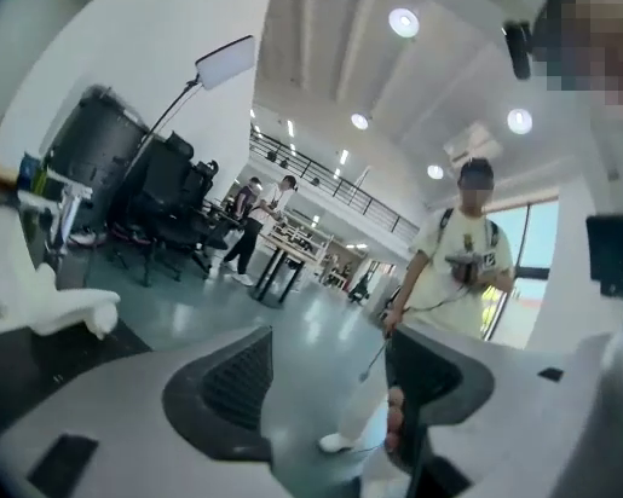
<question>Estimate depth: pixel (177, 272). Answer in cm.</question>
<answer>about 163.8 cm</answer>
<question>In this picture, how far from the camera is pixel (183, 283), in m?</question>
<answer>about 1.656 m</answer>
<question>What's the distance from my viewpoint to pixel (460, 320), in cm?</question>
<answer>about 62.8 cm</answer>
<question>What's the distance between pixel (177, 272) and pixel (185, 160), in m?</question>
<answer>about 1.148 m</answer>
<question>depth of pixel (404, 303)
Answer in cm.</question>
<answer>about 87.1 cm</answer>
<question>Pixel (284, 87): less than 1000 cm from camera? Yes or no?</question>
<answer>yes</answer>
